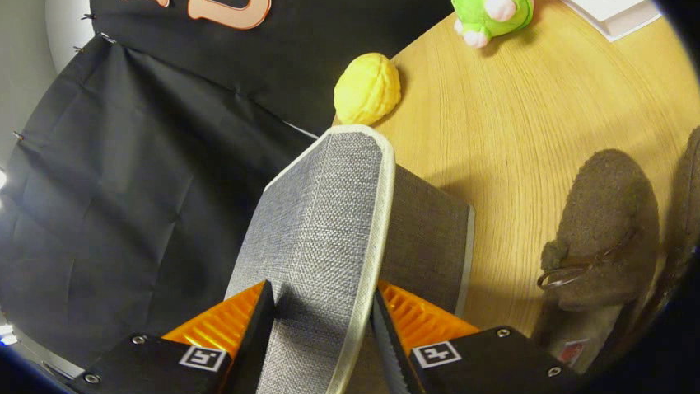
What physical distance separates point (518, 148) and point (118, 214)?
3.857 feet

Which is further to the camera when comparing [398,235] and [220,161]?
[220,161]

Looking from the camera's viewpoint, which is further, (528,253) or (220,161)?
(220,161)

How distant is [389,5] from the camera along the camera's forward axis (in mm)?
509

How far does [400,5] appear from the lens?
501mm

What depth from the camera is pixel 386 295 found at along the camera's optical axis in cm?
12.9

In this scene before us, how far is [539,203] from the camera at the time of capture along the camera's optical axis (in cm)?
20.4

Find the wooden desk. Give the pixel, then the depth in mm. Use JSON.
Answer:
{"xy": [511, 110], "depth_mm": 267}

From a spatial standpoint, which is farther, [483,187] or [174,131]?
[174,131]

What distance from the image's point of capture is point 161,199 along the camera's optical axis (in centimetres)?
82.9

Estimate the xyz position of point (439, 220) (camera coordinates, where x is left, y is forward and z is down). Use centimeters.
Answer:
(-7.7, 22.4, 2.4)

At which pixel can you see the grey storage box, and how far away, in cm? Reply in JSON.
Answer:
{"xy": [427, 235], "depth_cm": 20.9}

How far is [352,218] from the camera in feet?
0.474

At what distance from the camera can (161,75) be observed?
823 mm

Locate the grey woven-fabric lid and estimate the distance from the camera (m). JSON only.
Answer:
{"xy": [317, 250], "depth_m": 0.146}

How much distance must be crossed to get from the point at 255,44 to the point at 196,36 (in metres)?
0.267

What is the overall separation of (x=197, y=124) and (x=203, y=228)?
1.541ft

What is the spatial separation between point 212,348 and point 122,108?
1.228 m

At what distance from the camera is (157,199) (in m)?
0.824

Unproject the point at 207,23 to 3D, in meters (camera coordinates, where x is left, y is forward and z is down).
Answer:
(0.479, 0.644, -0.677)
